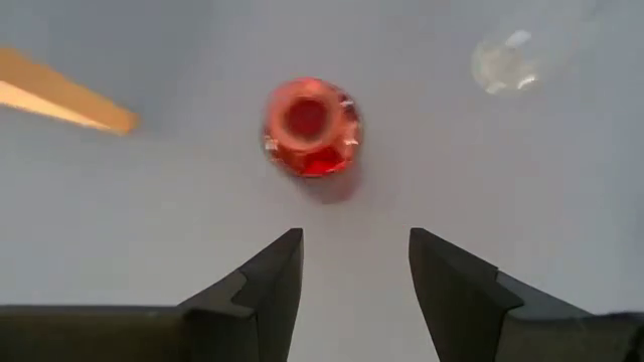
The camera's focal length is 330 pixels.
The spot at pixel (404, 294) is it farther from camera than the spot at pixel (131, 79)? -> no
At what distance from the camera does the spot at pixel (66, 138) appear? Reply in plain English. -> Its depth is about 11.8 inches.
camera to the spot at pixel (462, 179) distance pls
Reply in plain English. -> Approximately 10.3 inches.
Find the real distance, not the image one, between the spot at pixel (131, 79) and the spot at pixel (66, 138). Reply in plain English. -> I'd say 3.2 inches.
